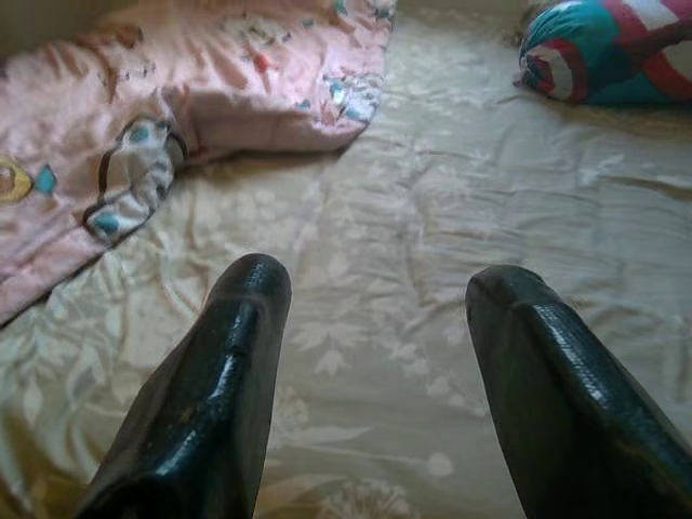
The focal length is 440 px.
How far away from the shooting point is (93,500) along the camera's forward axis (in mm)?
52

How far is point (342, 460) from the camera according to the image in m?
0.368

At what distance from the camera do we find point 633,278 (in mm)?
558

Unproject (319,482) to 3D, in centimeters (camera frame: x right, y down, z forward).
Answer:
(-2.2, 18.4, 35.7)

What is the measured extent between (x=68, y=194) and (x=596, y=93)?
0.954 m

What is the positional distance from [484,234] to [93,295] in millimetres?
488

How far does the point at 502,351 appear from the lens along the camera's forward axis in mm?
83

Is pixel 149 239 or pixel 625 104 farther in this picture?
pixel 625 104

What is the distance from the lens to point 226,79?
0.815m

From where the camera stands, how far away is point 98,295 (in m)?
0.460

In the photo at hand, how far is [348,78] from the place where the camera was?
88.0 centimetres

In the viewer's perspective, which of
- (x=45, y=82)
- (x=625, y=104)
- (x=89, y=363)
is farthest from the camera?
(x=625, y=104)

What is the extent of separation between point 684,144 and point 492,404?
0.995 m

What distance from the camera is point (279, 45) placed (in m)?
0.964

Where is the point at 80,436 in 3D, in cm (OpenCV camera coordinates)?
(-22.6, 15.0, 36.8)

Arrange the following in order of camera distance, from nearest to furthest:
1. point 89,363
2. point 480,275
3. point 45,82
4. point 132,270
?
point 480,275
point 89,363
point 132,270
point 45,82

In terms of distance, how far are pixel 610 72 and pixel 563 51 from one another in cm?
10.1

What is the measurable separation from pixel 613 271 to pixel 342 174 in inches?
15.84

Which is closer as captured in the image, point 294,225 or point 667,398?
point 667,398

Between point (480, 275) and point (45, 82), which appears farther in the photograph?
point (45, 82)

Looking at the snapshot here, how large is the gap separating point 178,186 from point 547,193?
0.561 metres

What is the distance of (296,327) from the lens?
1.505ft

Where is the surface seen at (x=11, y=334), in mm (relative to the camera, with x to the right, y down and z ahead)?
(-321, 71, 414)
